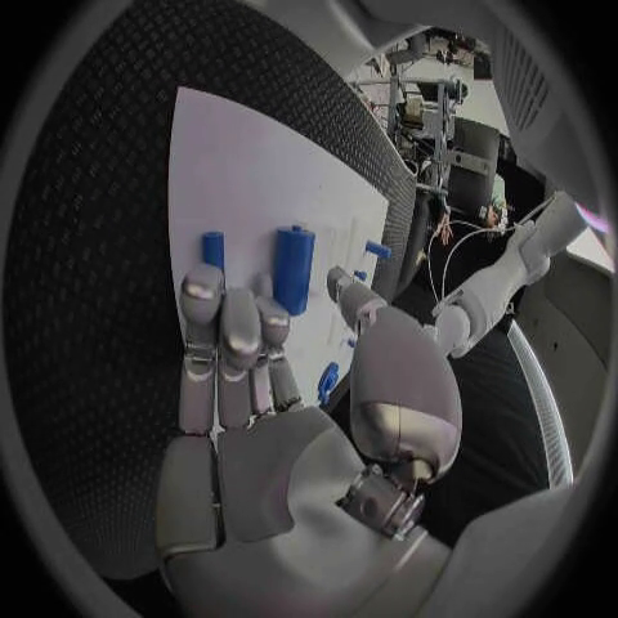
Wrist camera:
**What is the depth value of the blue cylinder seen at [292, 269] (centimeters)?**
13.6

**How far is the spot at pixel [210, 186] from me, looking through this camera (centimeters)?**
9.3

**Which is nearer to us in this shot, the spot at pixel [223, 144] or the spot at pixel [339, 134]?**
spot at pixel [223, 144]

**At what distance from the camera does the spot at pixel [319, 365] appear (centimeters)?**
30.9

